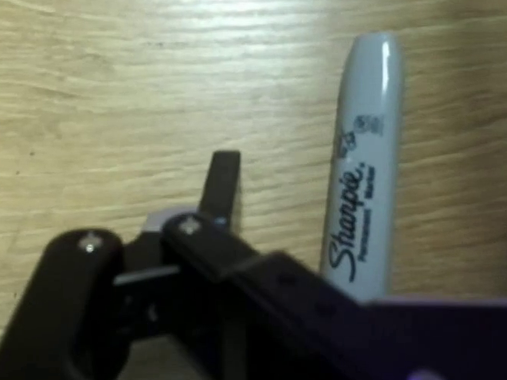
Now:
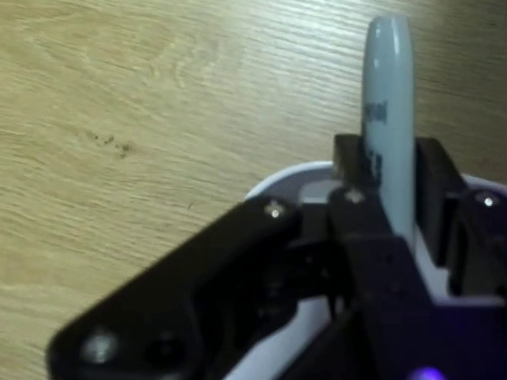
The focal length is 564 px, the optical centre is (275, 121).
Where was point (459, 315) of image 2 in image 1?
on the gripper
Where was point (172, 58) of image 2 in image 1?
out of view
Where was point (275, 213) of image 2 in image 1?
on the gripper
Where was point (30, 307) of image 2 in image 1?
out of view
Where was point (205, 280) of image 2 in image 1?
on the gripper
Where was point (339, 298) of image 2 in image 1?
on the gripper
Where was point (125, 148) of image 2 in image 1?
out of view
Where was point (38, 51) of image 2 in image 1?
out of view
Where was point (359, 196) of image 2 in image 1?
on the gripper
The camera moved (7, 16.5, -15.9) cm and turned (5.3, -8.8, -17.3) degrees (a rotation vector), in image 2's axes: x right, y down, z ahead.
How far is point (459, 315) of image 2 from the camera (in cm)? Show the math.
Match in image 1: it moves with the camera, so can't triangulate
Depth by eye ~ 9.3 cm
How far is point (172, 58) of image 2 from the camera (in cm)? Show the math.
Match in image 1: out of view, so can't triangulate
Depth by eye ~ 31.7 cm
